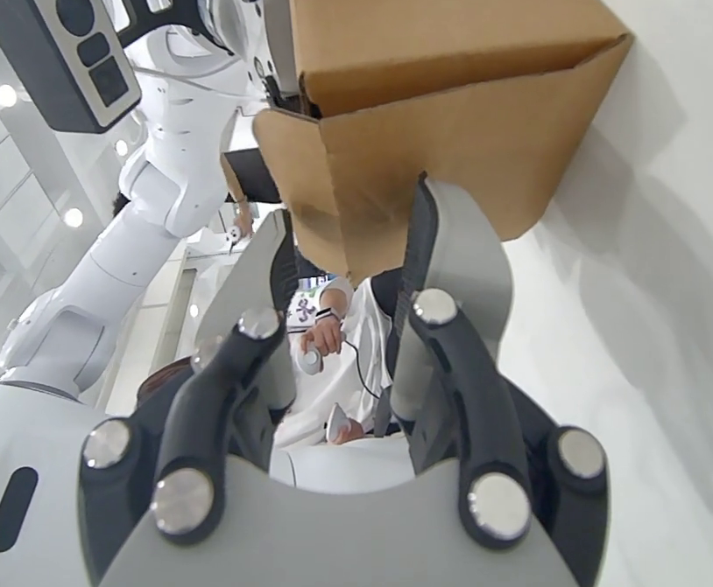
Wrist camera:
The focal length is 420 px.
In this photo, of the point at (28, 271) and the point at (540, 38), the one closer to the camera is the point at (540, 38).
In this photo, of the point at (60, 213) and the point at (712, 403), the one closer to the camera is the point at (712, 403).
In this photo, of the point at (304, 6) and the point at (578, 441), the one closer to the camera is the point at (578, 441).
The point at (219, 315) has a depth from the camera of 3.8 inches.
Straight-line distance, the point at (304, 6) to the point at (712, 403): 5.3 inches.
